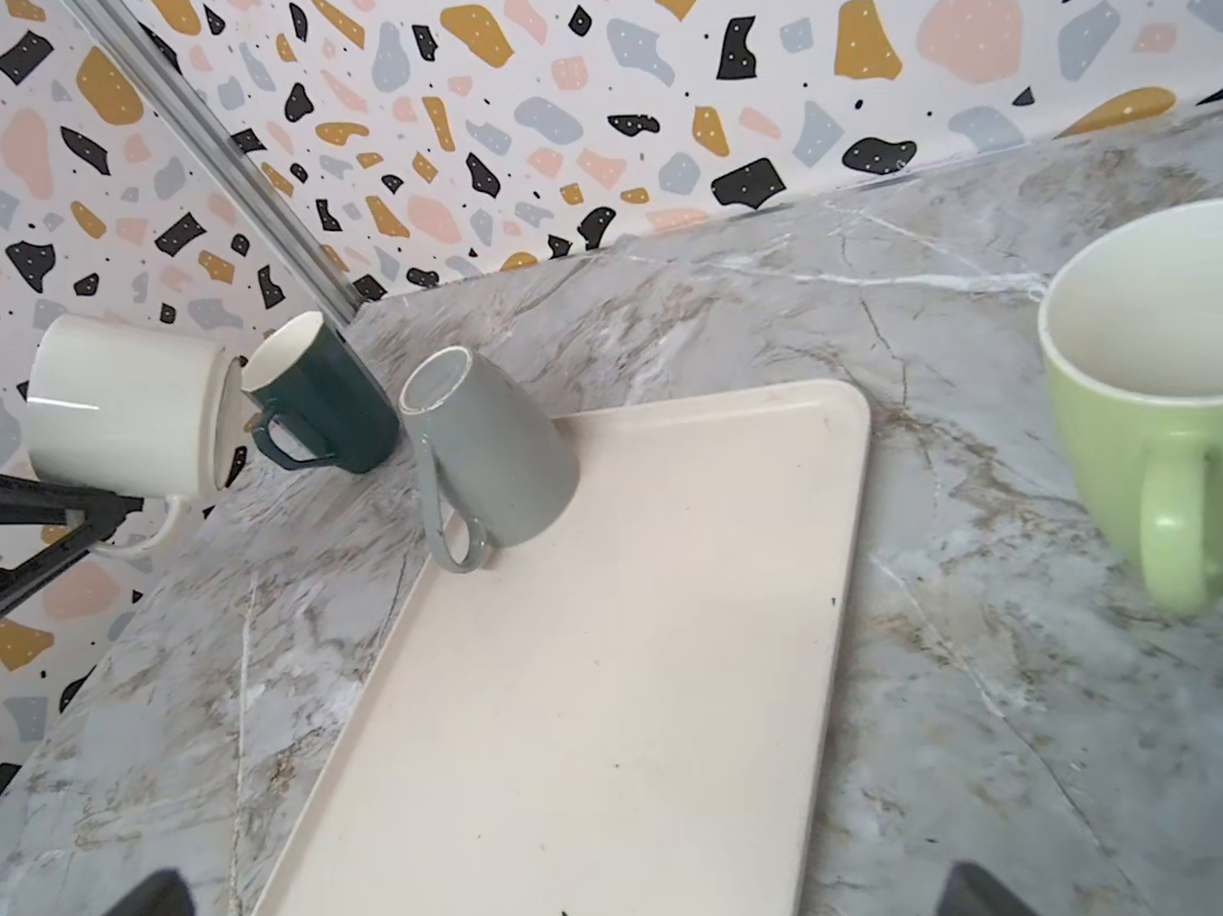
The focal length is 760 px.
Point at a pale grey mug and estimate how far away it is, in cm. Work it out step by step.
Pixel: (495, 460)
Edges: (422, 362), (525, 542)
Span in the image = √((525 − 422)² + (542 − 362)²) = 207 px
Actual span ≈ 11.8 cm
Depth = focal length × actual span ÷ span in the image = 760 × 11.8 ÷ 207 = 43.3 cm
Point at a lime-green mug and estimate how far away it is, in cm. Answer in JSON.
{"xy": [1214, 324], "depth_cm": 25.2}
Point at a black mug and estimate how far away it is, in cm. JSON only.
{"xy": [316, 390], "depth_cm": 57.0}
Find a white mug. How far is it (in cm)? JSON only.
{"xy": [136, 404], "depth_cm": 36.7}
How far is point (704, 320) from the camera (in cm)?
51.9
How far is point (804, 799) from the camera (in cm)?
29.0
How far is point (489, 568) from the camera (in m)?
0.473
